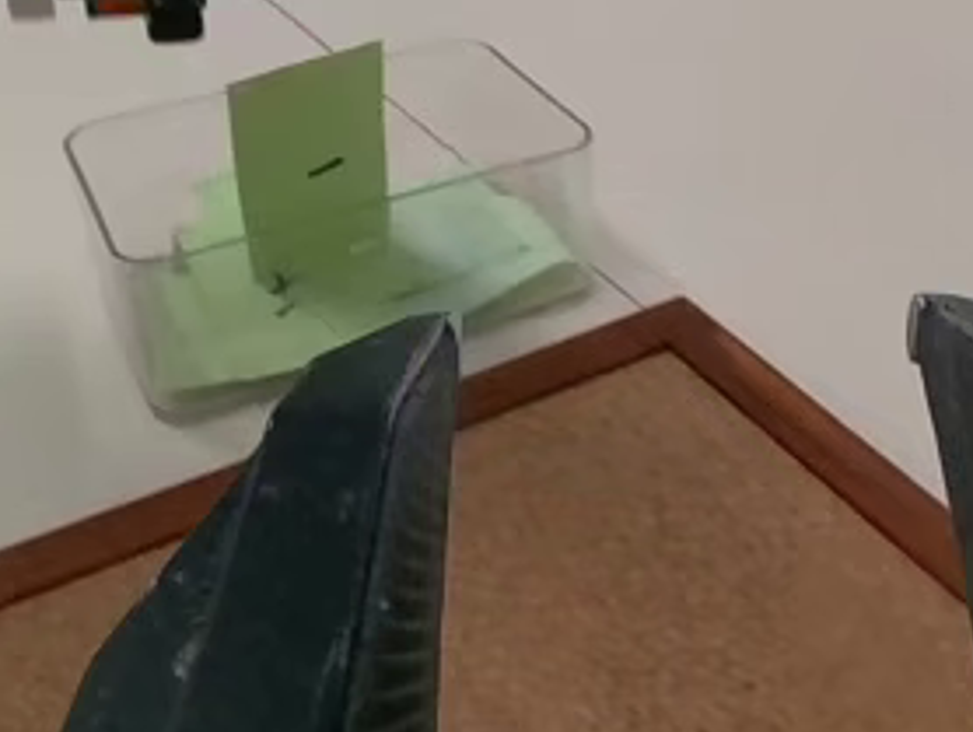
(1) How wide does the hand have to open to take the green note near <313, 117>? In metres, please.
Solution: 0.047
